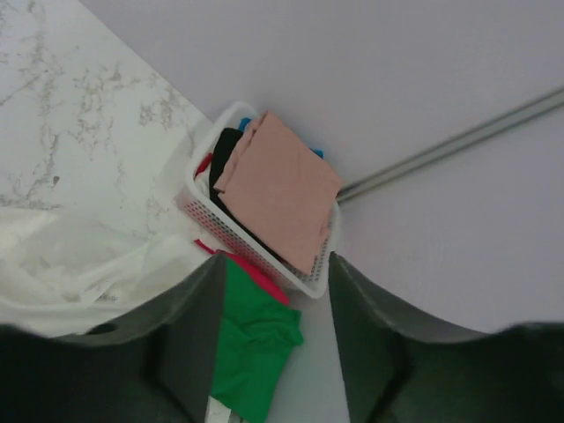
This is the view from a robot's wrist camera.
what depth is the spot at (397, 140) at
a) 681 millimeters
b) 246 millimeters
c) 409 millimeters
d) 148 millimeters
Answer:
a
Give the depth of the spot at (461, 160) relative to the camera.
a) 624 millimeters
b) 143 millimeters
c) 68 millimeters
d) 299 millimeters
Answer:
a
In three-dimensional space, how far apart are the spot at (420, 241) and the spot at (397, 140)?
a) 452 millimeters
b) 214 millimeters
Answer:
b
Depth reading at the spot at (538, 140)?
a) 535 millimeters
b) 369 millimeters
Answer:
a
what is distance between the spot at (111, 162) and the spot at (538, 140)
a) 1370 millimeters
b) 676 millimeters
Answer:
b
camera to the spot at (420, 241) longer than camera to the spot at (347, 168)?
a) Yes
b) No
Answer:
b
